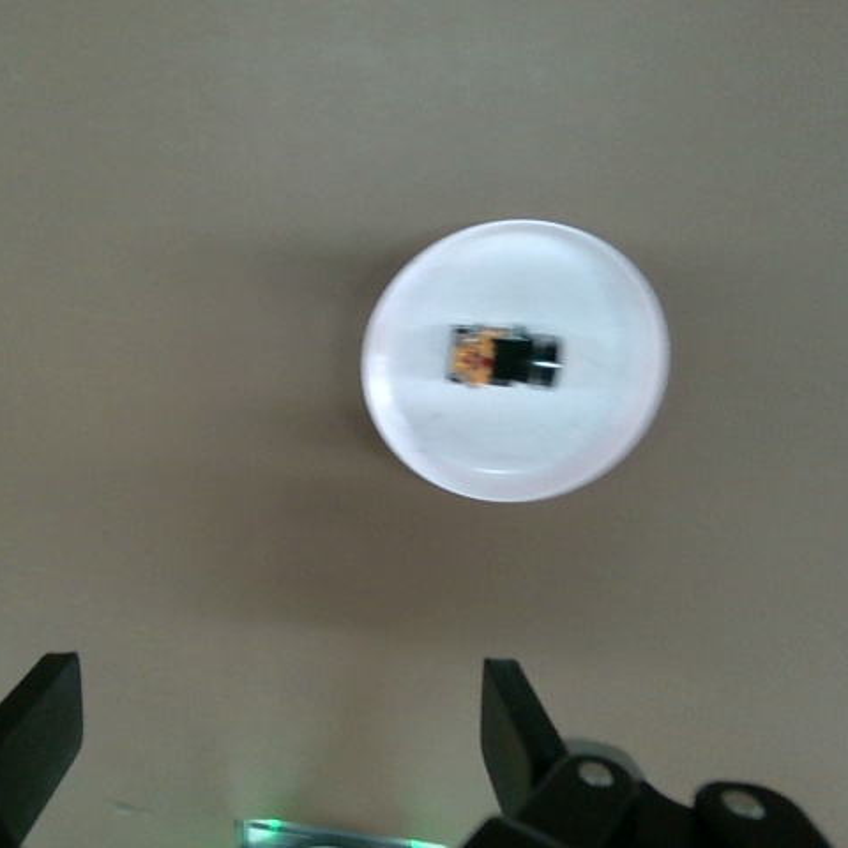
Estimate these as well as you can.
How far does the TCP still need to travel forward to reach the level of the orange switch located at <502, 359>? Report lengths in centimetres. 26.4cm.
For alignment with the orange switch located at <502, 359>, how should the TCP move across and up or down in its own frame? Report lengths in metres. Right: 0.117m, up: 0.071m.
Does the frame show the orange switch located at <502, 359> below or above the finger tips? Above.
